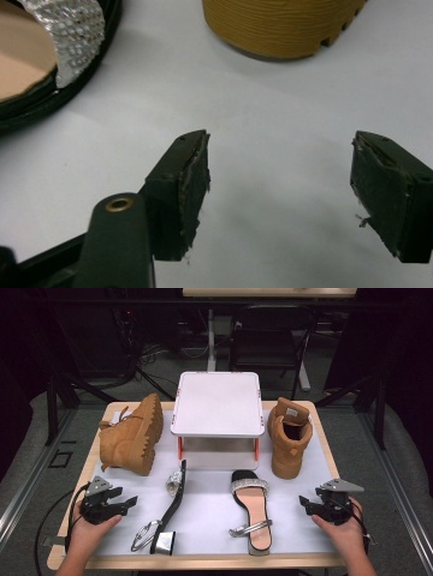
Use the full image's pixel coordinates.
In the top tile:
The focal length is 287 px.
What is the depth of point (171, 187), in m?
0.064
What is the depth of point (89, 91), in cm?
15.2
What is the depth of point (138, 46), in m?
0.169
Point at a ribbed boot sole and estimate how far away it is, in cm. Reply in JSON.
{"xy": [286, 9], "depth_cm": 13.3}
